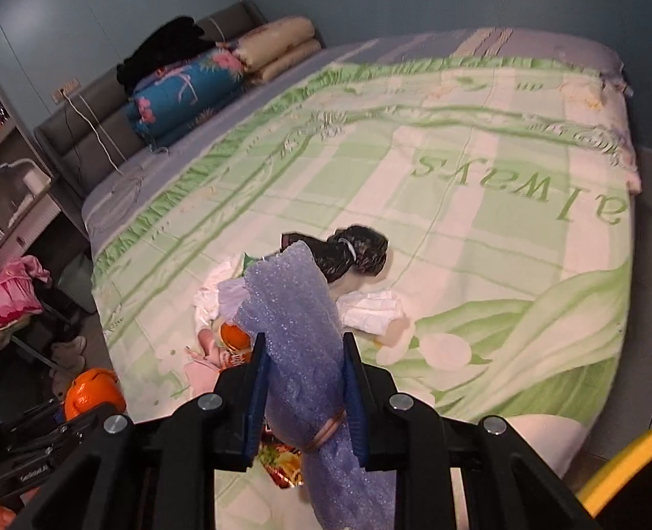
Prompt: Distance to point (566, 211) exceeds distance to the purple foam wrap at (303, 354) by how much?
Response: About 177 mm.

Prompt: I want to know how far the purple foam wrap at (303, 354) is from point (544, 436).
Response: About 224 mm.

Prompt: Which is the closer of the two, point (426, 202) or point (544, 436)?
Response: Point (544, 436).

Prompt: If I'm looking through this camera, how far away is point (531, 256)?
Response: About 298 mm.

Prompt: Quick one: point (494, 192) or point (240, 426), which is farther out from the camera?
Response: Point (494, 192).

